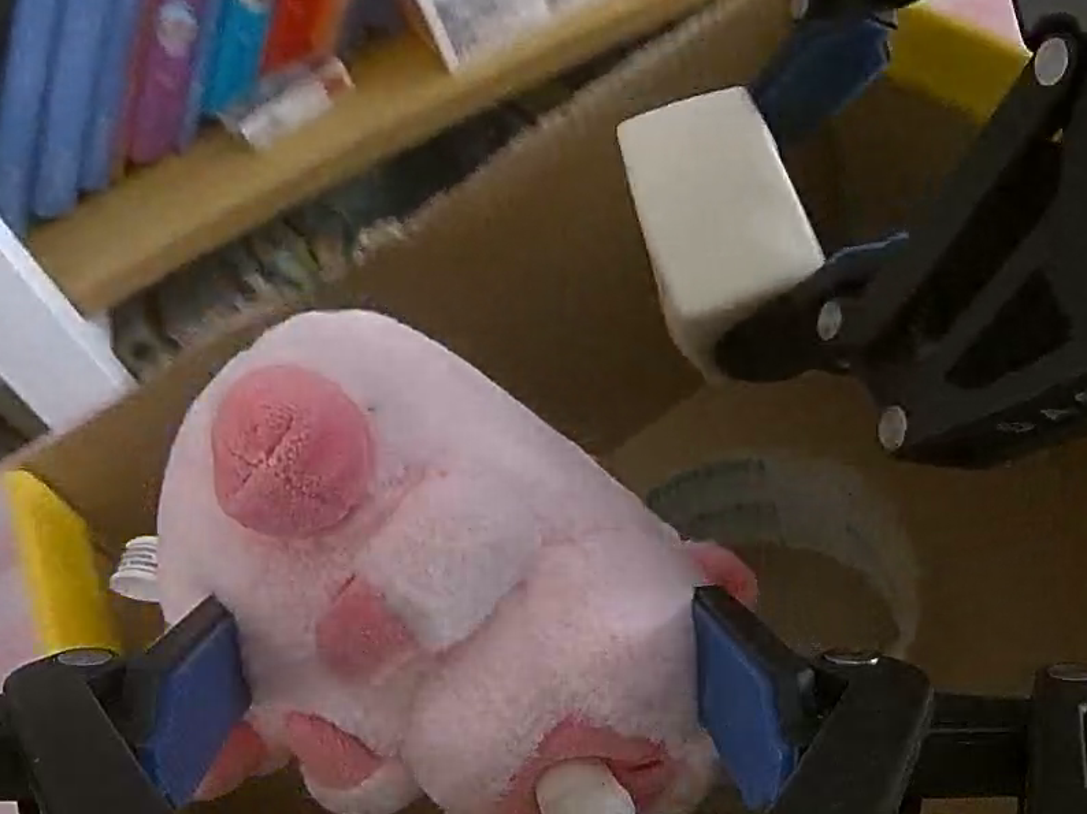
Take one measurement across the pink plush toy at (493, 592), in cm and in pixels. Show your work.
True span ≈ 7.5 cm
Edges: (159, 530), (691, 629)
Span in the image = √((691 − 159)² + (629 − 530)²) = 541 px
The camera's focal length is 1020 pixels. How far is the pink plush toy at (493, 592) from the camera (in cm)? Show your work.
Distance from the camera = focal length × true span ÷ span in the image = 1020 × 7.5 ÷ 541 = 14.1 cm
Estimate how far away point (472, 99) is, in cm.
41.4
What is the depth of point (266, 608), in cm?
13.0
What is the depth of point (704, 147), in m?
0.201
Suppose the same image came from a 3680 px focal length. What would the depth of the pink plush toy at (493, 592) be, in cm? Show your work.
Distance from the camera = focal length × true span ÷ span in the image = 3680 × 7.5 ÷ 541 = 51.0 cm
